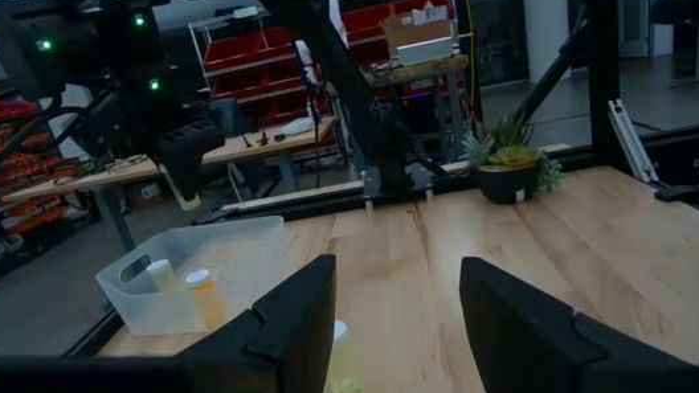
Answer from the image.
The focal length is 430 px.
[request] If you stretched a string from the spot at column 421, row 23 straight to the spot at column 105, row 187, how long would it be? No need to be exact. Don't use digits.
[reply] two hundred twenty-nine centimetres
[request] Along the viewing direction, how far away is the spot at column 260, row 238? No need to be exact. Don't use digits.
[reply] fifty-nine centimetres
[request] How much depth separates the spot at column 583, row 266 from the spot at column 421, row 23? No need to be exact. Don't use digits.
[reply] one hundred ninety-five centimetres
[request] Which is further into the scene, the spot at column 156, row 218 or the spot at column 213, row 158?
[reply] the spot at column 156, row 218
[request] How far do you reckon the spot at column 583, row 266 is from the spot at column 213, row 158? No need to be exact. Don't use digits.
[reply] two hundred thirty-one centimetres
[request] dist the spot at column 260, row 238 to the spot at column 156, row 218? No need to be exact. Don't use digits.
[reply] three hundred forty-three centimetres
[request] Let me know the depth of the spot at column 328, row 168. No need to be exact. Don't use digits.
[reply] three hundred eleven centimetres
